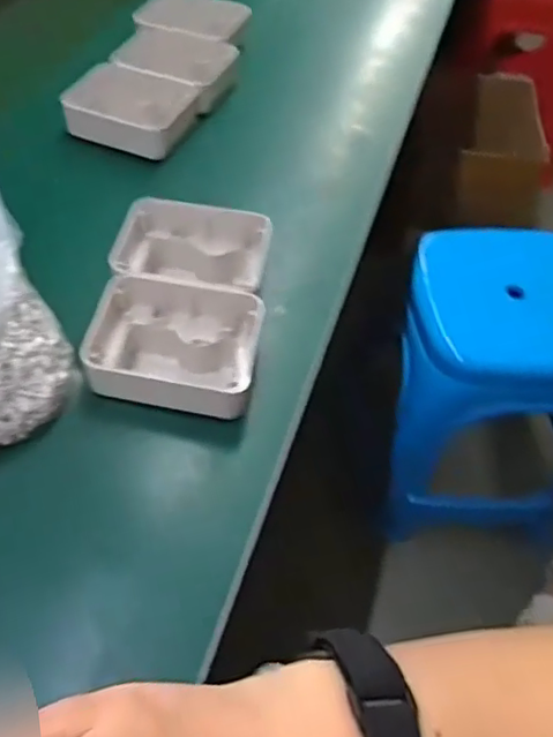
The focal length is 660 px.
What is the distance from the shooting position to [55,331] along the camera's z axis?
19.82 inches

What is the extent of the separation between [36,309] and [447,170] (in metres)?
1.320

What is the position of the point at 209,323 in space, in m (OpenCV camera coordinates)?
(-0.058, -0.040, 0.552)

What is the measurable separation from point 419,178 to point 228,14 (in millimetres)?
892

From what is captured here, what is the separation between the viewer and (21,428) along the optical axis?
1.535 feet

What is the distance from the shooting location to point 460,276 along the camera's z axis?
102.1 centimetres

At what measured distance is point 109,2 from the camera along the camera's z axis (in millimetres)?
1229

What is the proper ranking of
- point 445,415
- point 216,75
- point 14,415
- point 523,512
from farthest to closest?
1. point 523,512
2. point 445,415
3. point 216,75
4. point 14,415

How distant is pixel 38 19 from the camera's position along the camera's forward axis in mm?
1193

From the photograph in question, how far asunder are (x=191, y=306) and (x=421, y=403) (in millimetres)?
563

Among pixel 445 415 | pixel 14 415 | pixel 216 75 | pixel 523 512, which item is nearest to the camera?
pixel 14 415

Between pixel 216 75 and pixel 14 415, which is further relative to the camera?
pixel 216 75

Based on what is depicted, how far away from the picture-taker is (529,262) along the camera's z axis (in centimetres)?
103.1

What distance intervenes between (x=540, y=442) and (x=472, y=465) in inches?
5.28

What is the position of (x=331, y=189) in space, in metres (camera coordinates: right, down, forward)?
(0.057, -0.193, 0.699)

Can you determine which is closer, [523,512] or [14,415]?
[14,415]

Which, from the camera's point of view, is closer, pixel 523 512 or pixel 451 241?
pixel 451 241

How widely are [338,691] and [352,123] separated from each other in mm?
645

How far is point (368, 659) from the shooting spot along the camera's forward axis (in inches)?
11.06

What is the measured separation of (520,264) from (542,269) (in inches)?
1.18

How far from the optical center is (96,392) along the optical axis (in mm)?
512

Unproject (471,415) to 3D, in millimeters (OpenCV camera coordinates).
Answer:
(274, 62, 1005)

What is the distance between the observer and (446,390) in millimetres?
985
